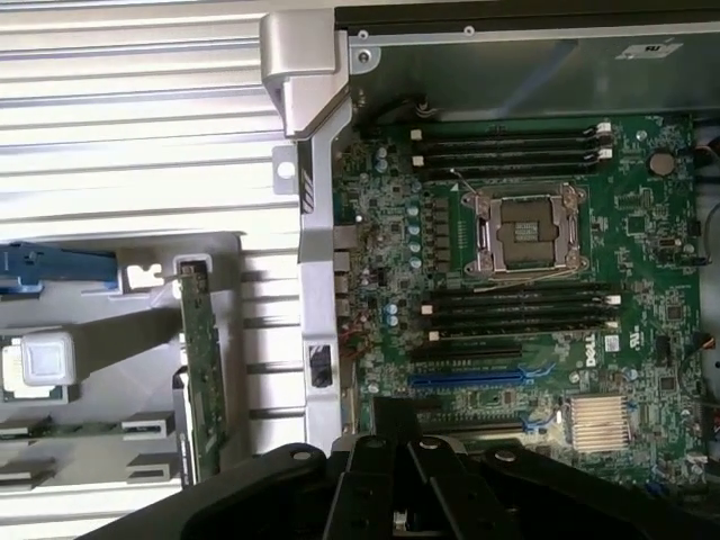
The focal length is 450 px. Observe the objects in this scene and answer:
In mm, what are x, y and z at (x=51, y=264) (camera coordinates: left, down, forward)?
(185, -6, 263)

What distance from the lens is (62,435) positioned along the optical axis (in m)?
0.352

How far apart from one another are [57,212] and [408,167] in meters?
0.299

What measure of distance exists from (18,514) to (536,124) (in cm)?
54.5

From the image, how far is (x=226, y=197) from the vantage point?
37.6 cm

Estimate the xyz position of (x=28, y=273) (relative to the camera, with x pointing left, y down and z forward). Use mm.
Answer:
(184, 0, 244)

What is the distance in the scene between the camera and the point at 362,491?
3.53 inches

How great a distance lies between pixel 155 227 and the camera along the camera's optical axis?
14.79 inches

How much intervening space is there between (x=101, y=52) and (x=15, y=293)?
0.212 meters

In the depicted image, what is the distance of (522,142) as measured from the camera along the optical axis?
1.159ft

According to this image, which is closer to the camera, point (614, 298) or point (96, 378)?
point (614, 298)

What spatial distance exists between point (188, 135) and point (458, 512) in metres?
0.373

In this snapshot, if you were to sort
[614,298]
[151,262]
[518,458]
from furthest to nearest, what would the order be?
1. [151,262]
2. [614,298]
3. [518,458]

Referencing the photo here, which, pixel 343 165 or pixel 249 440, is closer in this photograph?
pixel 343 165

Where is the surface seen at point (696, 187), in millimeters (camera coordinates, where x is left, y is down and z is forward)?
(-276, -72, 361)

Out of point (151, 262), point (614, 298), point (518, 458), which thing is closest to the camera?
point (518, 458)

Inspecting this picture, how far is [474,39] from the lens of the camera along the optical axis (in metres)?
0.207

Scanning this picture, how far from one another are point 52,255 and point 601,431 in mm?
414

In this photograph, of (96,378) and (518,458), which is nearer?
(518,458)

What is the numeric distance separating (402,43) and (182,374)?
24.8 cm

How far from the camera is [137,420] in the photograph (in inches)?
13.98

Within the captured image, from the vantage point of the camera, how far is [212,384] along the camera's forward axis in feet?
1.101

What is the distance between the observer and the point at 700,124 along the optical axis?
35.8 centimetres
